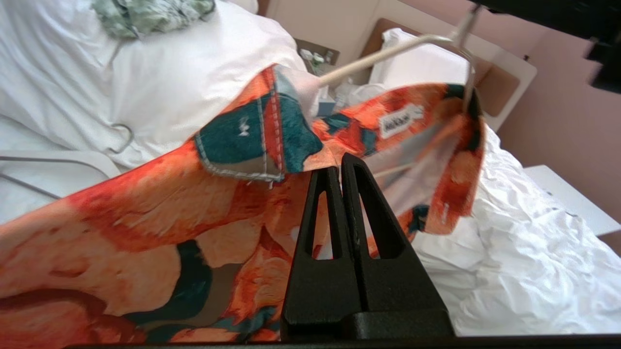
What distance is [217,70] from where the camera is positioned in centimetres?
88.2

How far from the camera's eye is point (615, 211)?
6.385 feet

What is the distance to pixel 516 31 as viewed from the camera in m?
2.261

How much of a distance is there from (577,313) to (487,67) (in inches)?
77.47

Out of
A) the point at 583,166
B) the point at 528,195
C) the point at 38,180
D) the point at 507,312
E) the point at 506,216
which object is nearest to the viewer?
the point at 38,180

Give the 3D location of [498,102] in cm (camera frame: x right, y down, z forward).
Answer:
(141.0, -57.5, 232.5)

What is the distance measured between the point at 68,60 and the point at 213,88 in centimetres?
33.3

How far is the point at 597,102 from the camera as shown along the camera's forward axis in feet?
6.622

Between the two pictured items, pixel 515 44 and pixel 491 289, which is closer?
pixel 491 289

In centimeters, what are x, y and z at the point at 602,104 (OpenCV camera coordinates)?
(188.9, -47.7, 199.9)

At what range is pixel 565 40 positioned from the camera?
217.7cm

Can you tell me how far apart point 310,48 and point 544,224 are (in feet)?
4.773

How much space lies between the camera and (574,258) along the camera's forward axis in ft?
3.807

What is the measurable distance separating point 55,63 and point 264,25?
25.11 inches

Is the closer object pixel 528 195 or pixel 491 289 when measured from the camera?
pixel 491 289

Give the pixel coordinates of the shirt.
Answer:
(145, 208)

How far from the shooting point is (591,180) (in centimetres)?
203.2

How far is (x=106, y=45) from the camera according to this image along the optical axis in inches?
29.34
